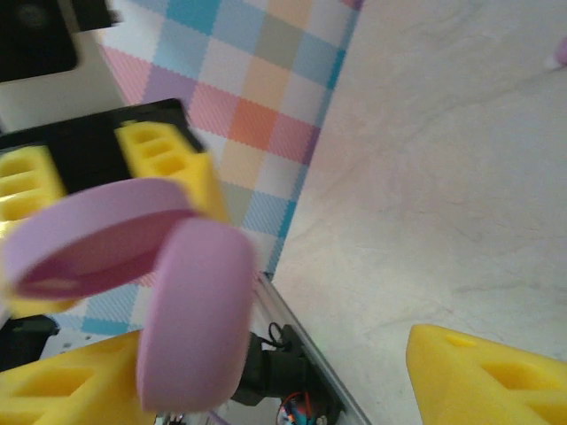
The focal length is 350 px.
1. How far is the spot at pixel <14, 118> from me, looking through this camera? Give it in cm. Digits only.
14.2
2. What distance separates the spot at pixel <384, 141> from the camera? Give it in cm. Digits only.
47.8
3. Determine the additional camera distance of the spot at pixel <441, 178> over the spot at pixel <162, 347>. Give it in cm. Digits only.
30.5
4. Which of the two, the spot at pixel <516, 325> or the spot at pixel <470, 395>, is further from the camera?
spot at pixel <516, 325>
